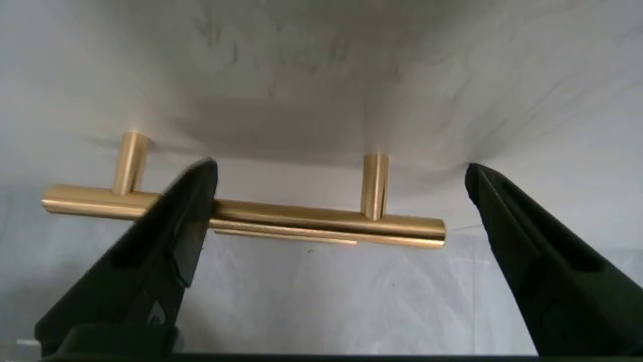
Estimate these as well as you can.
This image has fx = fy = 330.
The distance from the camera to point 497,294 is 53 centimeters.
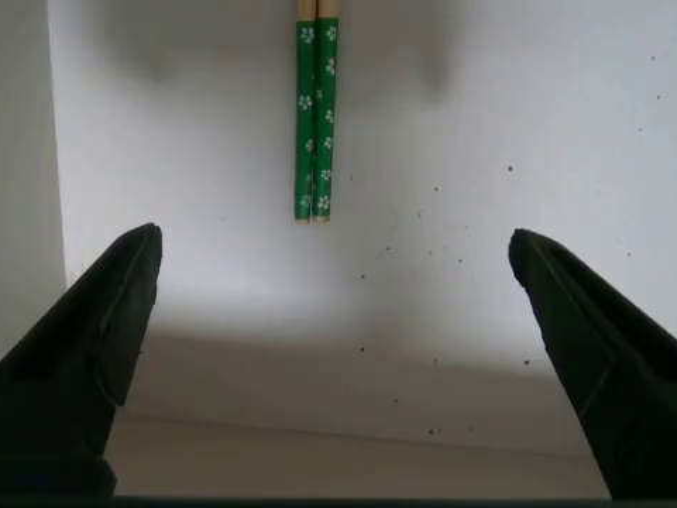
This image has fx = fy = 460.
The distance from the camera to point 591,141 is 18 centimeters.
